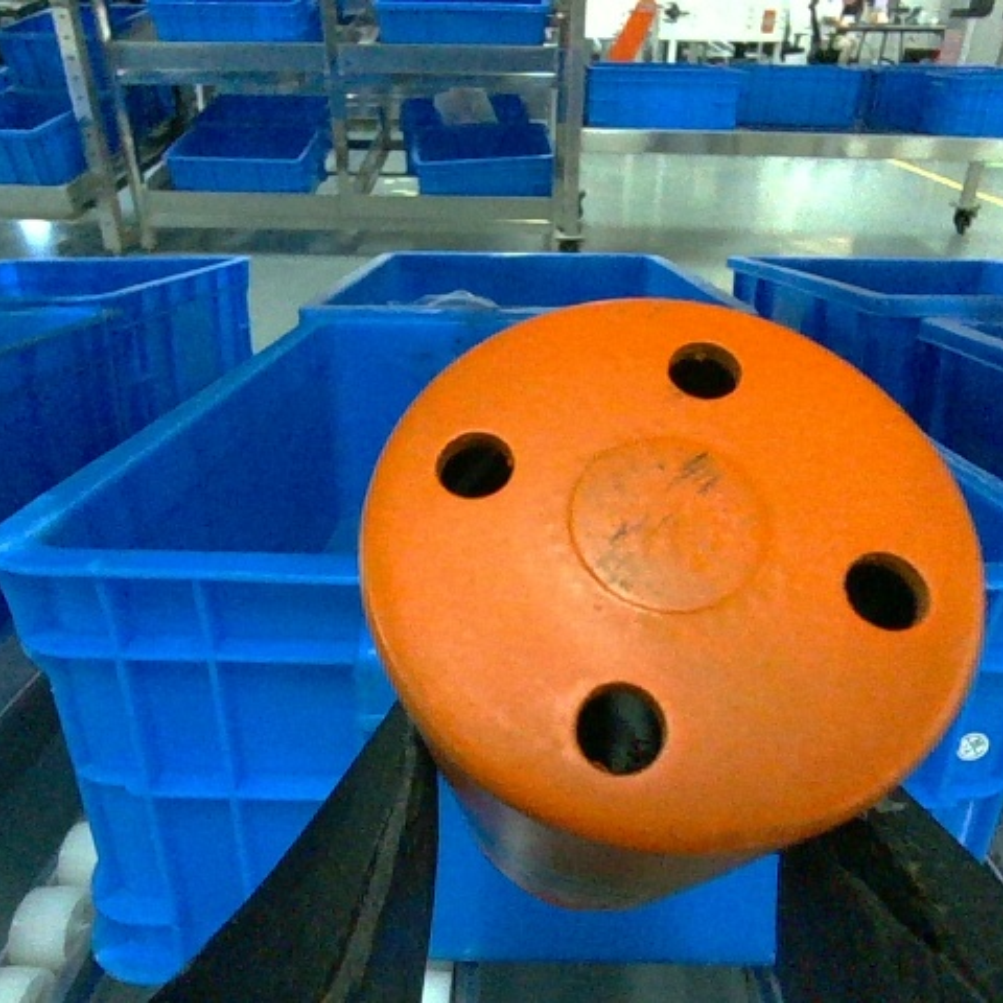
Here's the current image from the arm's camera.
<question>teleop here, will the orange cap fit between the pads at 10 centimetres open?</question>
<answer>Yes.</answer>
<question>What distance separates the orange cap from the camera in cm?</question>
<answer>6.2 centimetres, roughly.</answer>
